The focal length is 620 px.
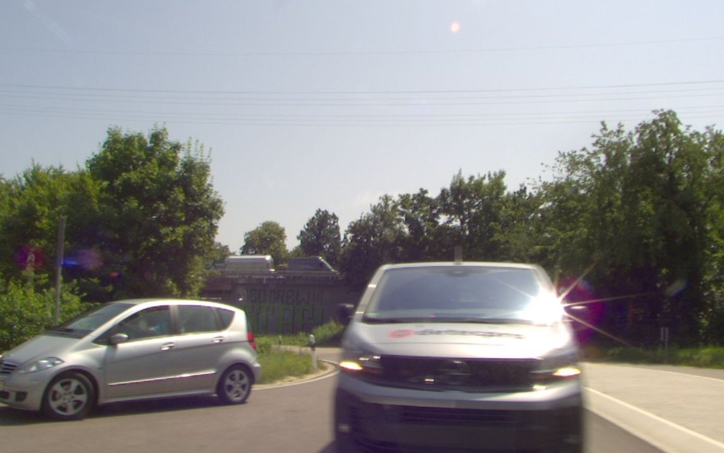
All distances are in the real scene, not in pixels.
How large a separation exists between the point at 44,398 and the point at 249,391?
312 cm

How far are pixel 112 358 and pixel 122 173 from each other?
15.4 meters

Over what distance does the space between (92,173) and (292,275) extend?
3722 cm

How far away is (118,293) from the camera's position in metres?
20.5

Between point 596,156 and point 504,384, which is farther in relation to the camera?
point 596,156

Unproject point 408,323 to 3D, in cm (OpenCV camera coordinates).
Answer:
(37, 74, 493)

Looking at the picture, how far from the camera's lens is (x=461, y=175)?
56043 millimetres

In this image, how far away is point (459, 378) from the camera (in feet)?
13.6

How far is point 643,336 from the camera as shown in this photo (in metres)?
32.6

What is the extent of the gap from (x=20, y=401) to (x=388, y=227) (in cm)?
4811

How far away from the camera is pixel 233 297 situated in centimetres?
6344

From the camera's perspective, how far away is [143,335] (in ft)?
30.7

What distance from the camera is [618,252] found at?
30.3 m

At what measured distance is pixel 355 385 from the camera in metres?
4.32

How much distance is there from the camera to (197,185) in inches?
904

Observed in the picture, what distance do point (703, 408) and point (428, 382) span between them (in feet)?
21.7

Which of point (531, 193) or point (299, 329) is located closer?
point (531, 193)

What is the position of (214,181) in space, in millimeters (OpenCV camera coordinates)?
(-5642, -1622, 23667)

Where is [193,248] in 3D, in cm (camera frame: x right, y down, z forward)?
(-613, 77, 2246)

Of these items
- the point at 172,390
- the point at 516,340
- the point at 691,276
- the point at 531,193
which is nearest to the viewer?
the point at 516,340

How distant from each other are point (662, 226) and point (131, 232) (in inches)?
898

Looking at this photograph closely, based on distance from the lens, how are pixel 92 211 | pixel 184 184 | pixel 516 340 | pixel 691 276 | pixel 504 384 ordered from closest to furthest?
pixel 504 384 < pixel 516 340 < pixel 92 211 < pixel 184 184 < pixel 691 276
